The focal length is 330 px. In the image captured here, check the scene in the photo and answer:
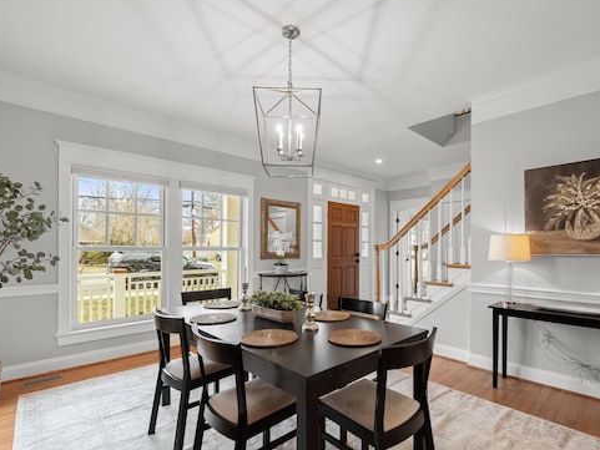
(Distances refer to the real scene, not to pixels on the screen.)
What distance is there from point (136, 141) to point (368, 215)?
4.41m

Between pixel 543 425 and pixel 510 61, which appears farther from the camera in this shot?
pixel 510 61

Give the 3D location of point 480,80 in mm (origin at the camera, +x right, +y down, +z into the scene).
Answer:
(1679, -1316, 2986)

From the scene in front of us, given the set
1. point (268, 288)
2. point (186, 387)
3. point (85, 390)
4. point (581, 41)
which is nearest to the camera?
point (186, 387)

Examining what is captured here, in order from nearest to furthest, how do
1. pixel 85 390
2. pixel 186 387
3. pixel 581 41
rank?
pixel 186 387
pixel 581 41
pixel 85 390

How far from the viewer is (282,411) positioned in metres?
1.55

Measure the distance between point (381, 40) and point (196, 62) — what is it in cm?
152

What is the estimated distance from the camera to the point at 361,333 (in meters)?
1.76

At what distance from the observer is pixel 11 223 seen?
3.01 m

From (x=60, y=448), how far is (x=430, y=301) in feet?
11.4

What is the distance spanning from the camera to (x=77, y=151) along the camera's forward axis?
3.64 m

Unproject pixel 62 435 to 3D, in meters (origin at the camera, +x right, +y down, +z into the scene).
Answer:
(-1.54, 1.40, 2.23)

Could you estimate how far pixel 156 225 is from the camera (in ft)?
13.7

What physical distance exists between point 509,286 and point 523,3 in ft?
7.30

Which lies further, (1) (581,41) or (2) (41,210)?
(2) (41,210)

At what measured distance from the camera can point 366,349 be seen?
60.2 inches

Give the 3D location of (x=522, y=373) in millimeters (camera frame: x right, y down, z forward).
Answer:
(2109, 1411, 2814)

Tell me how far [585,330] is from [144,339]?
4494mm

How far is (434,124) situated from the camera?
14.6ft

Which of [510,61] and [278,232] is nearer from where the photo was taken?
[510,61]

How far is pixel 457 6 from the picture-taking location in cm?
213

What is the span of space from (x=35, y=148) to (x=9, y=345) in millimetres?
1840

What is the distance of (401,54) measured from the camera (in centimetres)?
266
